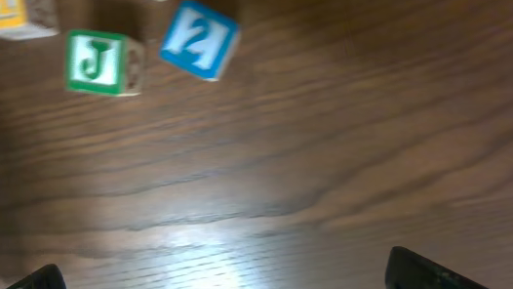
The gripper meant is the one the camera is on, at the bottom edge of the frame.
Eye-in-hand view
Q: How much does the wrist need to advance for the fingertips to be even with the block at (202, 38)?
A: 9.3 centimeters
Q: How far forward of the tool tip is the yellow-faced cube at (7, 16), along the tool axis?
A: 10.3 centimeters
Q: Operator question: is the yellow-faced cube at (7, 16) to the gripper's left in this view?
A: Yes
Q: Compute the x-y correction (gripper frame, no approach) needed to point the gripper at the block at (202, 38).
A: 0.7 centimeters to the left / 6.4 centimeters up
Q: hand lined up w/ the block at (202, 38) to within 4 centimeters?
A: No
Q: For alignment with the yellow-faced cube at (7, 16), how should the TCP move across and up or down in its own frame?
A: 10.6 centimeters to the left / 7.5 centimeters up
